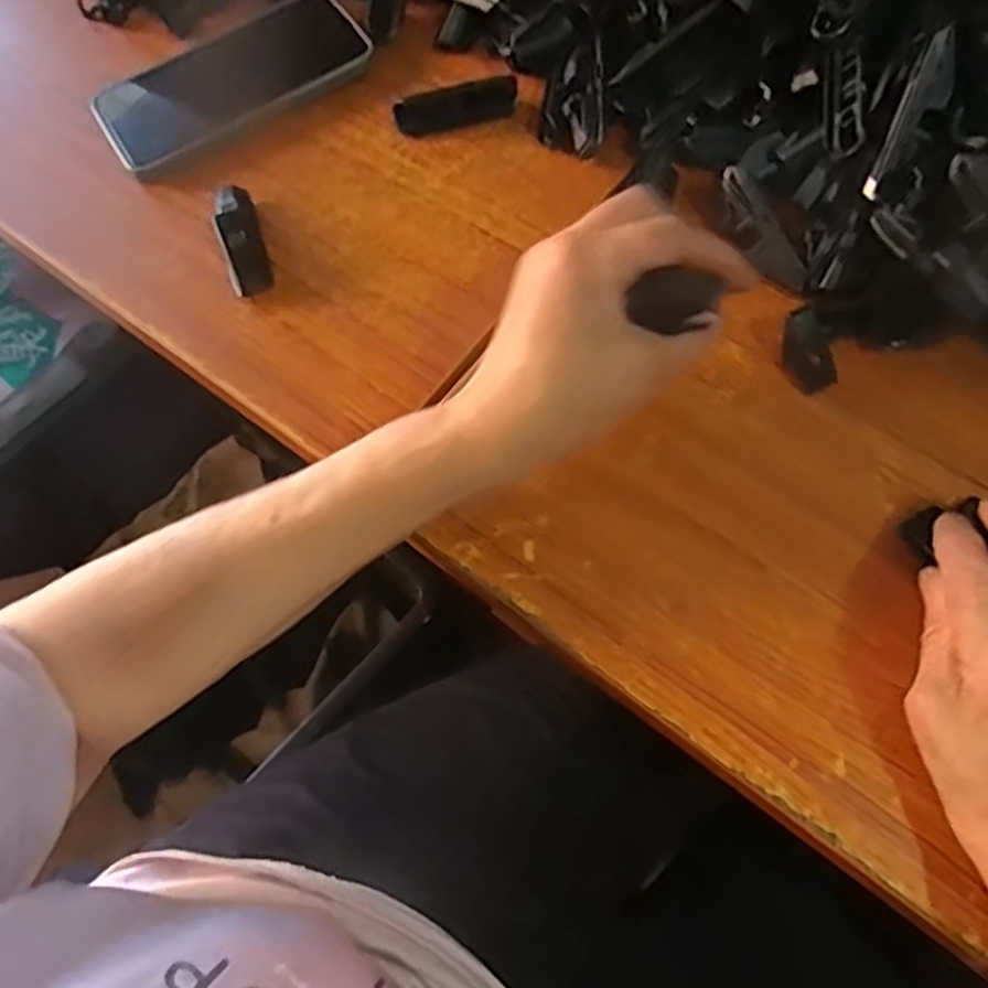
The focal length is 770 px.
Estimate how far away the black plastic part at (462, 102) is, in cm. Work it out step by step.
Opposite edges: (394, 121), (517, 93)
True size: about 7.4 cm
Size in the image = sqrt((517 - 394)^2 + (121 - 93)^2) = 126 px
Depth = focal length * true size / size in the image = 770 * 7.4 / 126 = 45.2 cm
